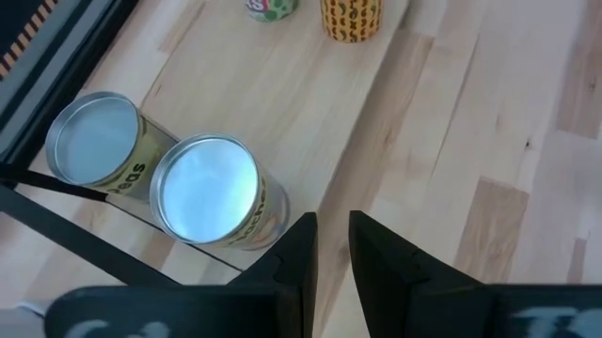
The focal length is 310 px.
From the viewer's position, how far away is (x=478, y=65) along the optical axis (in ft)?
1.092

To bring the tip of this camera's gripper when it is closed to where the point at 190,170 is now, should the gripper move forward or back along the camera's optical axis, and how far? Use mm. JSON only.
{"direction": "forward", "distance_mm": 78}

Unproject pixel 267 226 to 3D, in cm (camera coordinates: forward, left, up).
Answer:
(21.3, 2.5, -3.8)

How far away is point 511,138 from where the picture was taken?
0.304 metres

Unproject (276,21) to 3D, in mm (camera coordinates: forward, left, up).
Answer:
(331, 31, 165)

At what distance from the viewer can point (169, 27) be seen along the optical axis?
40.9cm

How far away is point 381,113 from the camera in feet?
1.089

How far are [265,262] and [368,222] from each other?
1.54 inches

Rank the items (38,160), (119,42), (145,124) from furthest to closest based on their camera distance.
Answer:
1. (119,42)
2. (38,160)
3. (145,124)

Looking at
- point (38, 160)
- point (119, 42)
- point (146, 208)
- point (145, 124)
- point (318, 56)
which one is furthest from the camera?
point (119, 42)

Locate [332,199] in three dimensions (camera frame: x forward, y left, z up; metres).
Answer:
(0.312, -0.029, -0.028)

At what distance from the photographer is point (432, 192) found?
30.0 cm

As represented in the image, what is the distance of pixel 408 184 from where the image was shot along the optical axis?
305 mm

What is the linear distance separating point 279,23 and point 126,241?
29.0 cm

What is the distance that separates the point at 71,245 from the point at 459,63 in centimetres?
37.6

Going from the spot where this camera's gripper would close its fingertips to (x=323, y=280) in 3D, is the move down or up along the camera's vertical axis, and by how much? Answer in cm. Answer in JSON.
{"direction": "down", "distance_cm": 8.4}

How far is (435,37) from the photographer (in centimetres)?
35.0

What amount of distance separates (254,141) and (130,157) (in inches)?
4.67

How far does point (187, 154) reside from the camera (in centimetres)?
19.0

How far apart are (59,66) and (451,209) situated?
0.497 m

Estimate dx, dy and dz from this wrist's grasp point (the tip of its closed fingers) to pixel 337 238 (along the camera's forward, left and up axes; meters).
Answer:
(0.190, -0.023, -0.047)

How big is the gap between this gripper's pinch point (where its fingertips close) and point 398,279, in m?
0.048

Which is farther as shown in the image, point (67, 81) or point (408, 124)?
point (67, 81)

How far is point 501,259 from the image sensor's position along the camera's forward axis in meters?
0.274

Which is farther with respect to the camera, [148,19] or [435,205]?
[148,19]

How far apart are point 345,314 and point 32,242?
358mm
